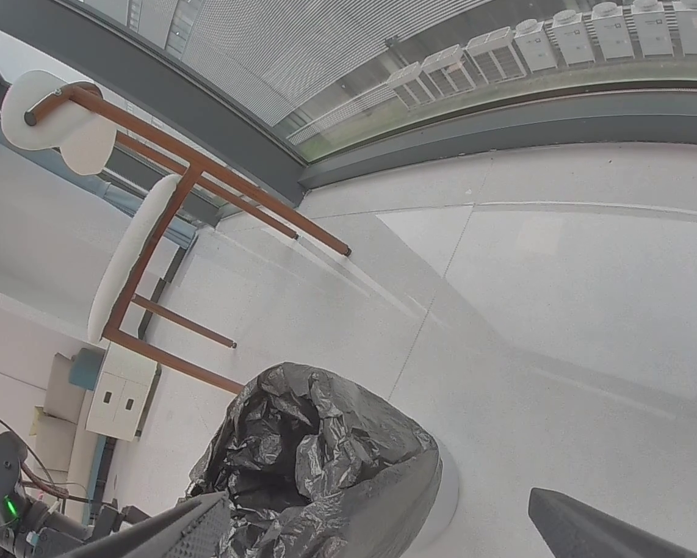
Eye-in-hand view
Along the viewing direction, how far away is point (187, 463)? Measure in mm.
Approx. 971 mm.
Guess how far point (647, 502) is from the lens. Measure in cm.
Approx. 17.7 cm.
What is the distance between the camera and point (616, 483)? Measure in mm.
Approx. 210 mm.
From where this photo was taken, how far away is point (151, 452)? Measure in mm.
Approx. 1381 mm.
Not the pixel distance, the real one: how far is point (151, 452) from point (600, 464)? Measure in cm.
Approx. 190.1 cm.
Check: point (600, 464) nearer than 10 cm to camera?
No.
